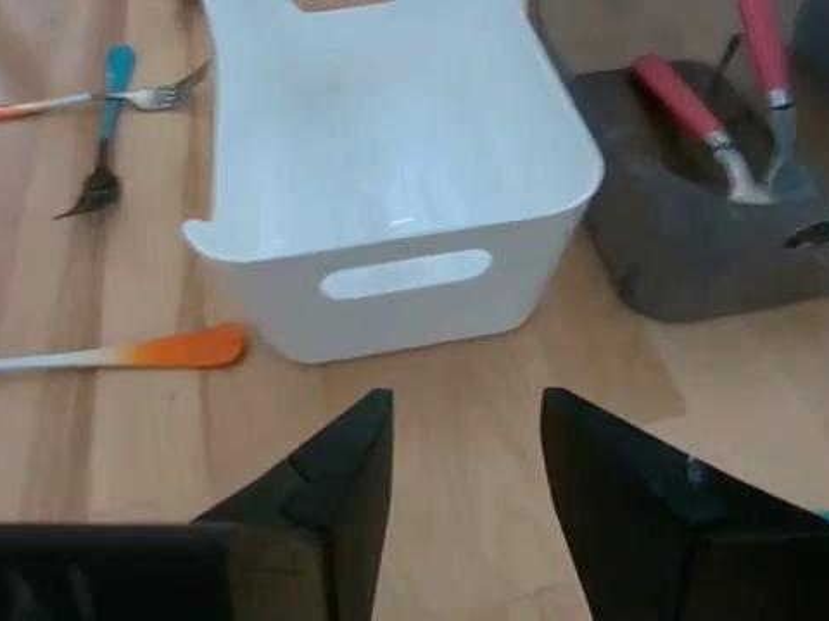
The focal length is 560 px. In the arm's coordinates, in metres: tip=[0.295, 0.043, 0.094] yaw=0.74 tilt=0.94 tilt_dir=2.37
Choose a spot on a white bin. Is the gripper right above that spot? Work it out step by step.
White bin: pixel (406, 157)
Where the gripper would land: (465, 529)
Gap right in the picture: about -0.022 m
Gap up in the picture: about 0.189 m
Picture right, in the arm's axes = (cos(yaw), sin(yaw)) = (cos(0.74), sin(0.74)) = (0.738, 0.674)
Picture up, in the arm's axes = (-sin(yaw), cos(yaw)) = (-0.674, 0.738)
Move = gap right * picture right + gap up * picture up = -0.022 * (0.738, 0.674) + 0.189 * (-0.674, 0.738) = (-0.144, 0.125) m
Goal = tip + move = (0.295, 0.043) + (-0.144, 0.125) = (0.151, 0.168) m
Distance to move = sqrt((-0.144)^2 + 0.125^2) = 0.191 m
Lined up (within 0.02 m)? 0.191 >= 0.02, so no
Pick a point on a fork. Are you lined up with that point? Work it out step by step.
Fork: pixel (161, 97)
Where the gripper would land: (465, 529)
Gap right in the picture: about -0.172 m
Gap up in the picture: about 0.251 m
Picture right, in the arm's axes = (cos(yaw), sin(yaw)) = (cos(0.74), sin(0.74)) = (0.738, 0.674)
Picture up, in the arm's axes = (-sin(yaw), cos(yaw)) = (-0.674, 0.738)
Move = gap right * picture right + gap up * picture up = -0.172 * (0.738, 0.674) + 0.251 * (-0.674, 0.738) = (-0.296, 0.069) m
Goal = tip + move = (0.295, 0.043) + (-0.296, 0.069) = (-0.001, 0.112) m
Distance to move = sqrt((-0.296)^2 + 0.069^2) = 0.304 m
Lined up (within 0.02 m)? 0.304 >= 0.02, so no
